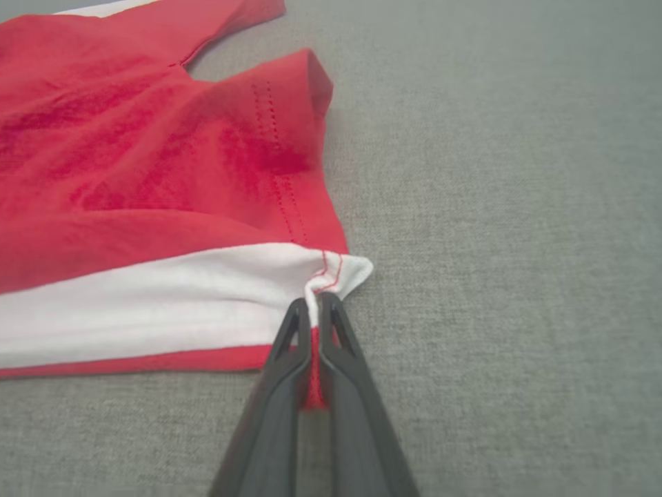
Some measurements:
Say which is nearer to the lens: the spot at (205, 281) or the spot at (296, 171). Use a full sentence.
Of the spot at (205, 281) and the spot at (296, 171), nearest the camera position is the spot at (205, 281).
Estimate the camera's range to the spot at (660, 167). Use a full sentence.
In this image, the depth of the spot at (660, 167) is roughly 11.9 centimeters.
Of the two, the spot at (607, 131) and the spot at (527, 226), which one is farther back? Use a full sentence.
Comparing the spot at (607, 131) with the spot at (527, 226), the object at greater depth is the spot at (607, 131).
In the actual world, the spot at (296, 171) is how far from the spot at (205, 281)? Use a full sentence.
Measured point to point, the spot at (296, 171) and the spot at (205, 281) are 5.2 centimeters apart.
